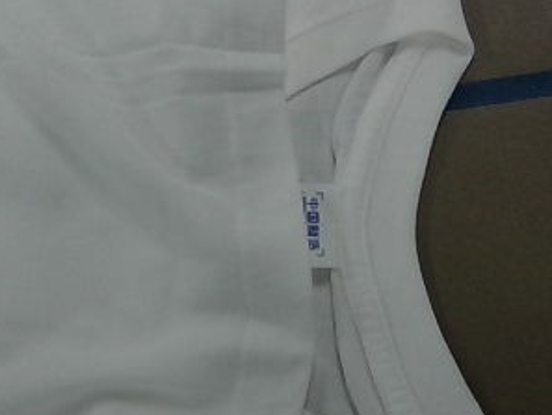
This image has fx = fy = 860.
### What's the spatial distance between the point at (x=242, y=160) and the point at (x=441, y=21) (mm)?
90

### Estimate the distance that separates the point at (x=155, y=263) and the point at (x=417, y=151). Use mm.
102

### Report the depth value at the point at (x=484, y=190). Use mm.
301

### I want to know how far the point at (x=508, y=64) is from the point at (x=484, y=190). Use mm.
50

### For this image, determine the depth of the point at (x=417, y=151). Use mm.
306

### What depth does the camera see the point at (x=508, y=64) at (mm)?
312

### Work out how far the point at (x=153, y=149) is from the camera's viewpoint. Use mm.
326

